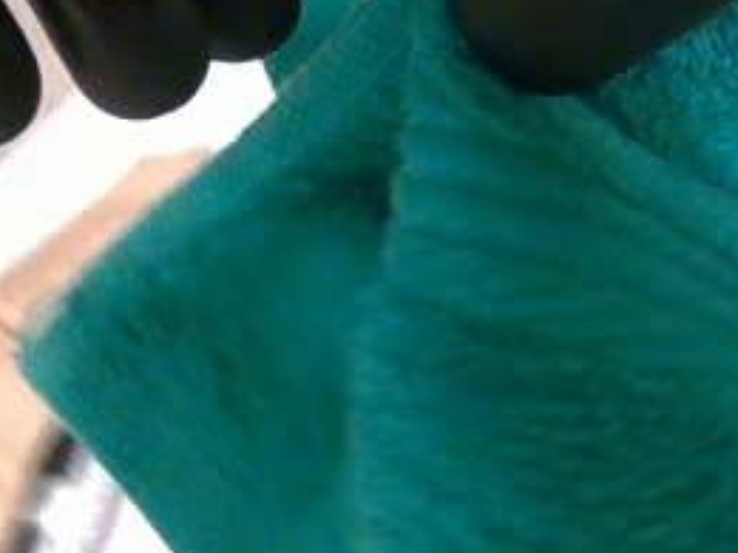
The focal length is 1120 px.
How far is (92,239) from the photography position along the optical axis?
50.8 cm

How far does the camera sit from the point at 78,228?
51.4 centimetres

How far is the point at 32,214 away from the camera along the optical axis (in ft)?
2.119

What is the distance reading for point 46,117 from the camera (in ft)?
2.415
